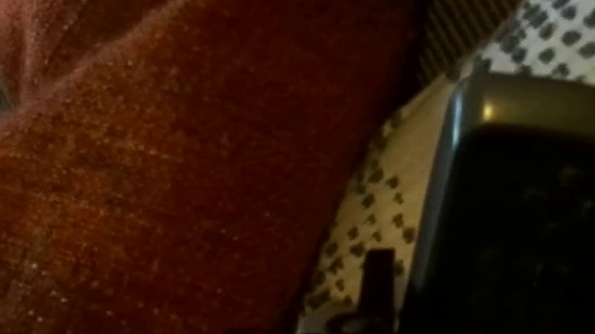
Q1. does the remote at (552, 209) sit further than 2 inches away from the lens
A1. Yes

Q2. i need the depth for the red-orange blanket at (157, 148)
(in inches) No need to be exact. Just the number.
A2. 8

Q3. What's the spatial distance between the surface at (245, 114) and the remote at (552, 209), in inches? No need to be exact. Just the number.
A3. 4

Q4. 21 inches: is the surface at (371, 28) farther than that from the camera?
A4. No

Q5. How much is the distance from the red-orange blanket at (157, 148) to the surface at (217, 221), in inches? No need to be exact. Just the number.
A5. 1

Q6. whats closer to the camera the surface at (387, 120) or the surface at (132, 311)
A6. surface at (132, 311)

